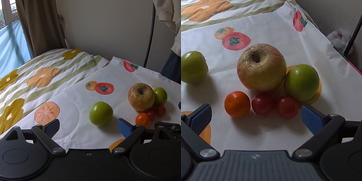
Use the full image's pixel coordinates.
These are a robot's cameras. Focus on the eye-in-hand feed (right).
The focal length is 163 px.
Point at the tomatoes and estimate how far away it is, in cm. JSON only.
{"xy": [263, 104], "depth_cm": 21.5}
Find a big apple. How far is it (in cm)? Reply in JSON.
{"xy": [261, 66], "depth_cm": 21.3}
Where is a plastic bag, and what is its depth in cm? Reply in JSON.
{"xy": [338, 38], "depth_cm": 75.6}
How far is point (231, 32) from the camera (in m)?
0.364
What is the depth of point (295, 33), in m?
0.350
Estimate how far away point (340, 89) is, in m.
0.214
